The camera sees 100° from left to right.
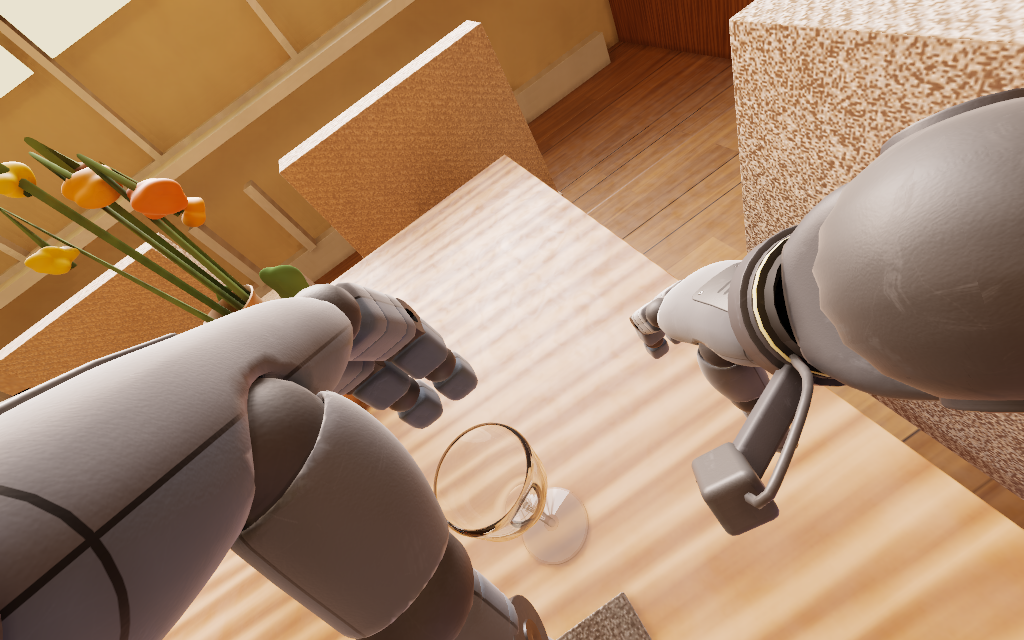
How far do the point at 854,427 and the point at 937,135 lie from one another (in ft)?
1.202

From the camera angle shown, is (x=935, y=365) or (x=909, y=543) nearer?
(x=935, y=365)

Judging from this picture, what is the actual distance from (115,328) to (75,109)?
1605 mm

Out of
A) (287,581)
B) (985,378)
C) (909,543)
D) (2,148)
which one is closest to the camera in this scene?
(287,581)

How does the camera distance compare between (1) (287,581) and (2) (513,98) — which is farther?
(2) (513,98)

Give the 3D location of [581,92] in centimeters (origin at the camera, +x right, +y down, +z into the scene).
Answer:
(41.5, -135.7, 257.1)

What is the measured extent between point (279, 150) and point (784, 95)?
8.280 ft

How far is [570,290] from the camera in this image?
0.616 meters

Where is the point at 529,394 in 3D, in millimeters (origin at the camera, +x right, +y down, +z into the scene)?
(22, 94, 541)

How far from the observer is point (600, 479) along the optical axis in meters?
0.441

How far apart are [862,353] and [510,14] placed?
2.883m

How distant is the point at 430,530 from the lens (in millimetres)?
75

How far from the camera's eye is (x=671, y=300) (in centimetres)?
25.2

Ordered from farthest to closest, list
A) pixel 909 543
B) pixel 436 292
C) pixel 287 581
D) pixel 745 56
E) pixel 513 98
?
pixel 513 98
pixel 436 292
pixel 745 56
pixel 909 543
pixel 287 581

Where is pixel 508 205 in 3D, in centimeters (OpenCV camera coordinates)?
(-0.7, -21.7, 81.8)

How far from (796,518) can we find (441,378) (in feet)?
1.143

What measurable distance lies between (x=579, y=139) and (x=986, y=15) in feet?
6.848

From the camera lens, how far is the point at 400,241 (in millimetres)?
921

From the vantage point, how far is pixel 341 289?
11.5cm

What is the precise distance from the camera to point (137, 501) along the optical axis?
44 mm

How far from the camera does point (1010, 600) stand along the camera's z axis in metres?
0.280

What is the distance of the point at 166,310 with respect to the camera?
3.620 feet

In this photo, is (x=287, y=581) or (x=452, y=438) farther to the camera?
(x=452, y=438)
